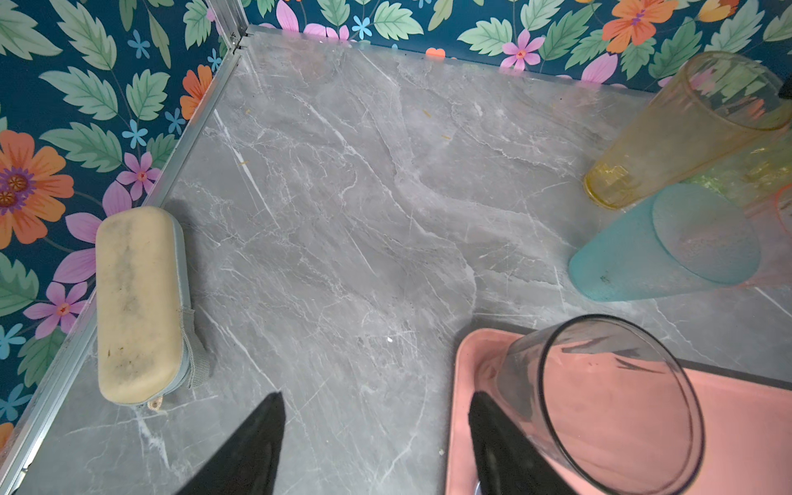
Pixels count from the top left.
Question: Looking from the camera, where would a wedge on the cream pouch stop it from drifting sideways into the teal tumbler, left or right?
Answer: right

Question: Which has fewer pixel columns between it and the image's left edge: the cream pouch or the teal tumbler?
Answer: the cream pouch

